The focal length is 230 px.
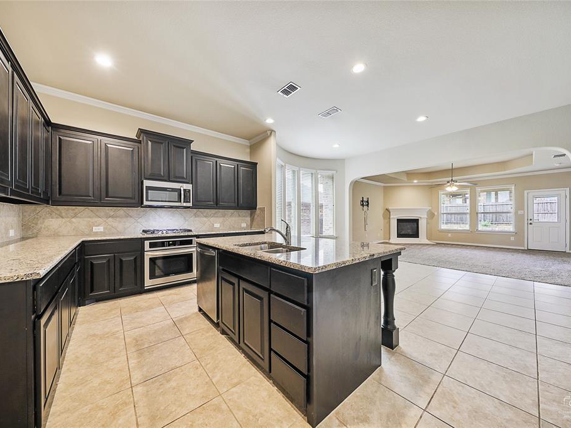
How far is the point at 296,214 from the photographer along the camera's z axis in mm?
6359

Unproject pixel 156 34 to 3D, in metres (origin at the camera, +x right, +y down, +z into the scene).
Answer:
(-1.25, -1.73, 2.16)

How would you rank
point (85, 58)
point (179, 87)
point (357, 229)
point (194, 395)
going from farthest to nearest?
point (357, 229) > point (179, 87) > point (85, 58) > point (194, 395)

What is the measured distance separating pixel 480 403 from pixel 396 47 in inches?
120

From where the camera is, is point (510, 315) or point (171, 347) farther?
point (510, 315)

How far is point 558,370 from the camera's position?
180cm

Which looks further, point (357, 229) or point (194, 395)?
point (357, 229)

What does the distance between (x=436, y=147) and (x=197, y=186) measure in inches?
203

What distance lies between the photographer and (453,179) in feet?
29.6

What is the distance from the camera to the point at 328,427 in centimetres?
128

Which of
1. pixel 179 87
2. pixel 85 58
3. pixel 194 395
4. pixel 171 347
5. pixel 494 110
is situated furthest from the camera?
pixel 494 110

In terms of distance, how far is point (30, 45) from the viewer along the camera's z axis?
87.9 inches

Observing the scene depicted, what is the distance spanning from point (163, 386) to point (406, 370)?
5.90 ft

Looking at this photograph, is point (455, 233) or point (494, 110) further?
point (455, 233)

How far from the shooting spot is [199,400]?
144 cm

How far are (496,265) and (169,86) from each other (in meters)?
7.69

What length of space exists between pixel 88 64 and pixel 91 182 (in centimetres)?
146

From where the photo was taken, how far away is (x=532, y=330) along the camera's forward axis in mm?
2423

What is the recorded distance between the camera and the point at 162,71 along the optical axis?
2.68 metres

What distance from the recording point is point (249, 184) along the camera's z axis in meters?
4.81

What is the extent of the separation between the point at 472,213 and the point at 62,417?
11729 millimetres

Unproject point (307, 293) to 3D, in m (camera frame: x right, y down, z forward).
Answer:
(0.12, 0.45, 1.30)

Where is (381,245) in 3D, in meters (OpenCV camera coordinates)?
(0.84, 0.28, 2.03)
